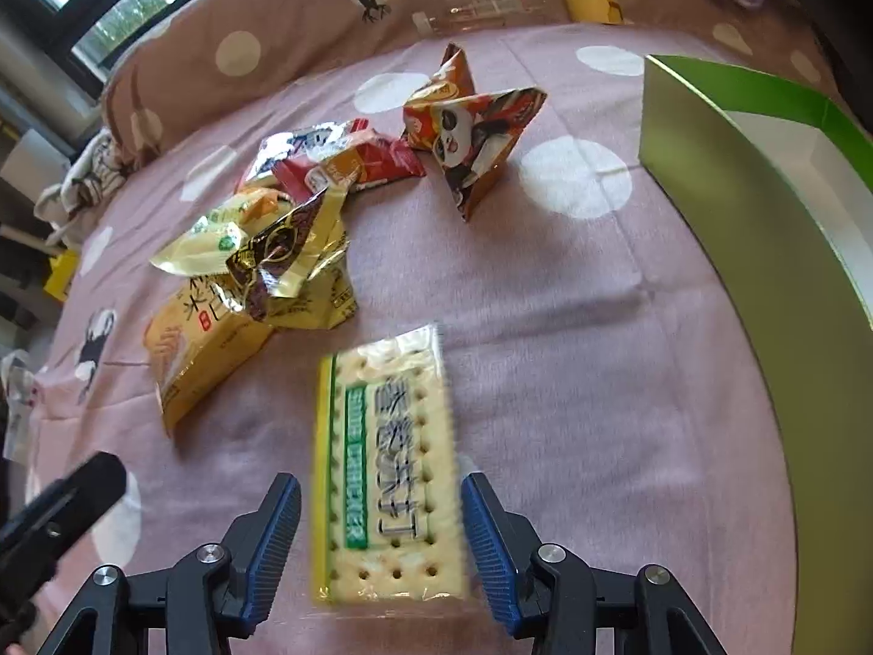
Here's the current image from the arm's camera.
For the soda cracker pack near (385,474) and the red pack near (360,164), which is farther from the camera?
red pack

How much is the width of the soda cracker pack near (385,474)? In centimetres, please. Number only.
5.2

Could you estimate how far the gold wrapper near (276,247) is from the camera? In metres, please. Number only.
0.158

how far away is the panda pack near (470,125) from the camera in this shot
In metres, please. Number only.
0.142

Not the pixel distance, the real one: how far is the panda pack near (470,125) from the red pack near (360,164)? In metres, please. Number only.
0.079

